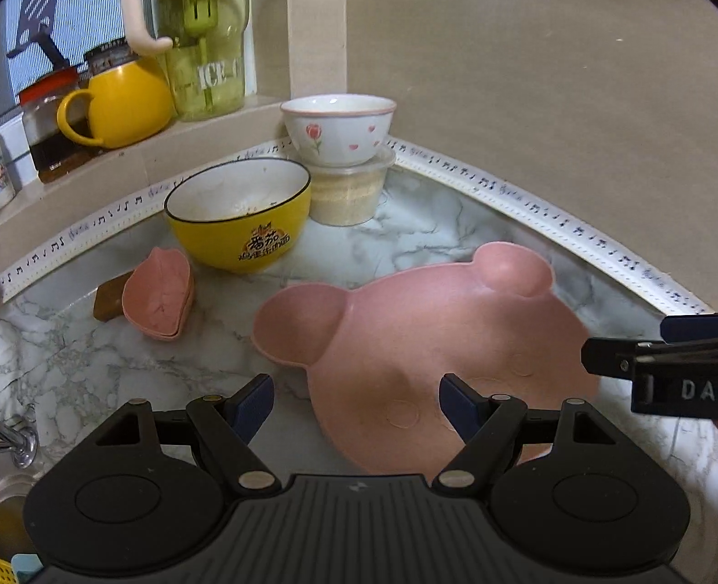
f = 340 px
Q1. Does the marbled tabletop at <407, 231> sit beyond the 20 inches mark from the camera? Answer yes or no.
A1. no

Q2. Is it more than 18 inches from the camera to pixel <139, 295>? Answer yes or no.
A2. no

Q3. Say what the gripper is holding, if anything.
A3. The gripper is not holding anything.

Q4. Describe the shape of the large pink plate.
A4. Round with two rounded ears

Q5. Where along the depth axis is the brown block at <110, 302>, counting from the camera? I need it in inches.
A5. about 9.8 inches

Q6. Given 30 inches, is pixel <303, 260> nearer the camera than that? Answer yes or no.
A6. yes

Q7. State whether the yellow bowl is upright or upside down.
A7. Upright

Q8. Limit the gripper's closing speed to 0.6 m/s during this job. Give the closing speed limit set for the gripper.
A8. 0.6 m/s

